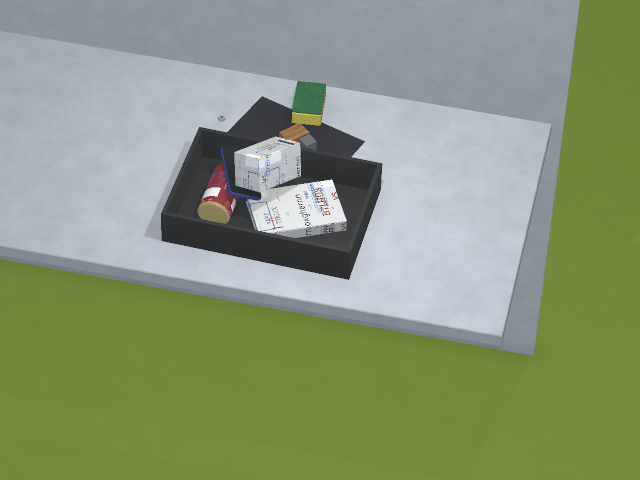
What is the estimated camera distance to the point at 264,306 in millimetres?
6053

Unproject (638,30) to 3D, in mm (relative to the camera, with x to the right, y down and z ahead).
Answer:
(875, -576, 6825)

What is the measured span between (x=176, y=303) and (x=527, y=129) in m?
1.264

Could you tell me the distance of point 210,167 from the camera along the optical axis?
502.6 centimetres

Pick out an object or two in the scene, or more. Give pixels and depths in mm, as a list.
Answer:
- sponge (308, 103): 5120 mm
- box (267, 164): 4835 mm

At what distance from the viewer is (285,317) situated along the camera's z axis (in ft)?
19.788

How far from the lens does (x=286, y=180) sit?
489.0 cm

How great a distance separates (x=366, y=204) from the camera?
4860mm

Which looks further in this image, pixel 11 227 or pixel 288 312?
pixel 288 312

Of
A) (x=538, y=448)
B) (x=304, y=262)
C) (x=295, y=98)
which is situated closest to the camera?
(x=304, y=262)

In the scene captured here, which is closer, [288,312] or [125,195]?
[125,195]

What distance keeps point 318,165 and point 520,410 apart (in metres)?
1.126

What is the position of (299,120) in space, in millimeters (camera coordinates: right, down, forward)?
(-42, -246, 5120)

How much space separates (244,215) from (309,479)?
963mm

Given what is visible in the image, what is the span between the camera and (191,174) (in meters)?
4.983

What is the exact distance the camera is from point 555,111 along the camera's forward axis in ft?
17.745

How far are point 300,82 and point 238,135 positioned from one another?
24.4 centimetres

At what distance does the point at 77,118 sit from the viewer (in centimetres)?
512.3
